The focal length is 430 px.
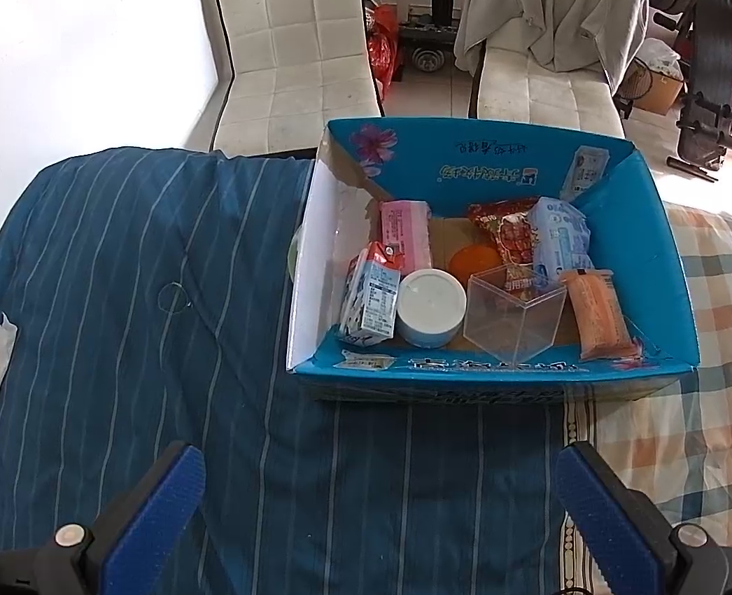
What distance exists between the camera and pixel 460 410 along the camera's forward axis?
0.323 m

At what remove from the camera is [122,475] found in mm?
296

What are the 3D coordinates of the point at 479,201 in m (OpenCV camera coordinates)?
(0.108, -0.093, 0.396)

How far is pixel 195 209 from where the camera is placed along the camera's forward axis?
0.410 metres

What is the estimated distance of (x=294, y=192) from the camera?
1.393 ft

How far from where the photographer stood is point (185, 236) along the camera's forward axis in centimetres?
39.5

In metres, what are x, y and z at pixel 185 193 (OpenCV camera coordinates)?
(-0.191, -0.111, 0.419)

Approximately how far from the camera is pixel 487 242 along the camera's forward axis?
1.280 feet

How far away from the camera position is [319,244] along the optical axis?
324 mm

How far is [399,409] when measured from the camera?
328 mm

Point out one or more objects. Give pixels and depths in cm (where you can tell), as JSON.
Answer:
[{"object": "white round tub", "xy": [431, 308]}, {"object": "blue striped cover", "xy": [130, 297]}, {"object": "red snack bag", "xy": [504, 231], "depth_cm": 38.1}, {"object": "milk carton", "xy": [375, 304]}, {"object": "clear plastic cube", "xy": [515, 315]}, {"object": "pink pack", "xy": [406, 227]}]
